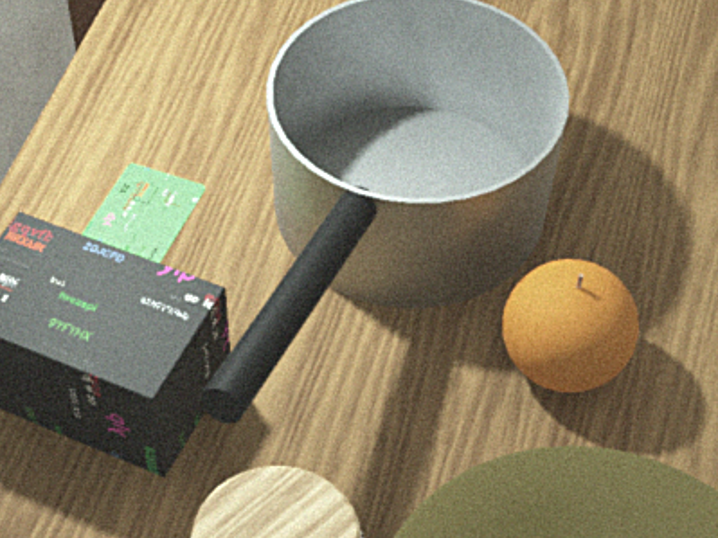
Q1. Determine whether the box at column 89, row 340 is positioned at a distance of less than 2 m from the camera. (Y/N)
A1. Y

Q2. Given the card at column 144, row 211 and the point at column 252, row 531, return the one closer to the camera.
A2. The point at column 252, row 531

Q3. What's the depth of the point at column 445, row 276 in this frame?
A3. 0.863 m

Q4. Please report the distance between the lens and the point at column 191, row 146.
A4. 0.963 m

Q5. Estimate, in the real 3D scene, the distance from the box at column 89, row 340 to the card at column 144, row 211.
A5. 0.172 m

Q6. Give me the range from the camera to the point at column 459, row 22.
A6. 0.924 m

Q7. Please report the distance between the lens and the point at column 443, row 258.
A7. 0.849 m

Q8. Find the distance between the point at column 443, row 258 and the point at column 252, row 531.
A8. 0.248 m

